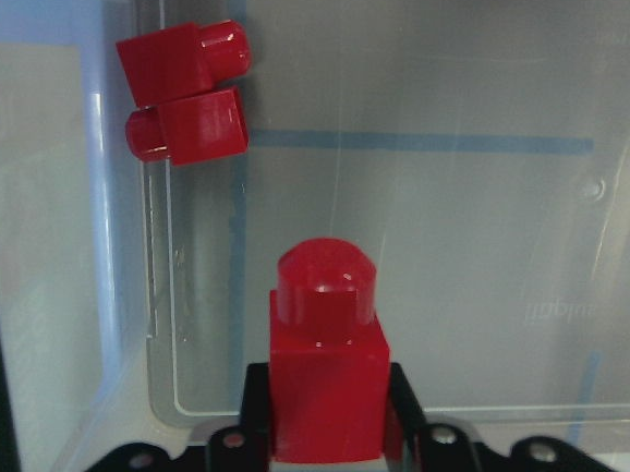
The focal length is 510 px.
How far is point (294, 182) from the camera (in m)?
0.321
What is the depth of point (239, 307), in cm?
34.9
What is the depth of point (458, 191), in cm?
33.1
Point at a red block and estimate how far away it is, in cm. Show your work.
Position in the image: (330, 352)
Opposite edges: (270, 351), (388, 351)
Size in pixels = 388 − 270 = 118 px
True size ≈ 3.1 cm
Distance from the camera = focal length × true size ÷ size in pixels = 510 × 3.1 ÷ 118 = 13.4 cm
